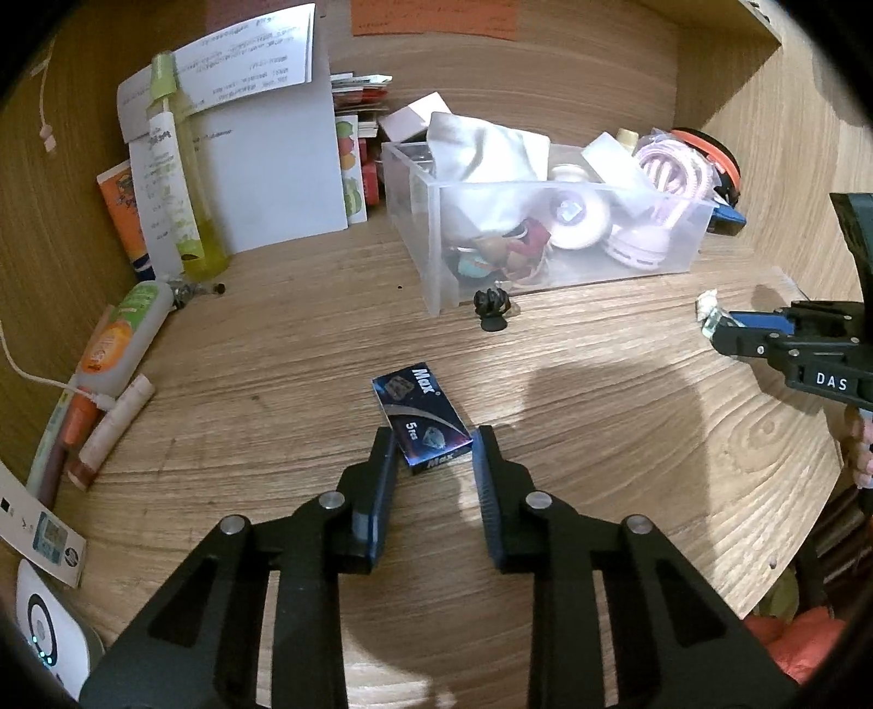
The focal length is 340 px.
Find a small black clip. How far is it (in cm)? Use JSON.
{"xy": [489, 304], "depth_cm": 17.7}
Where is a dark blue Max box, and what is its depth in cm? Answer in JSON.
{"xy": [431, 434], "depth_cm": 12.7}
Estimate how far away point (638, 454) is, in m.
0.122
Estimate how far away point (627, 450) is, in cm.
12.3
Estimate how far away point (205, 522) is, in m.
0.100
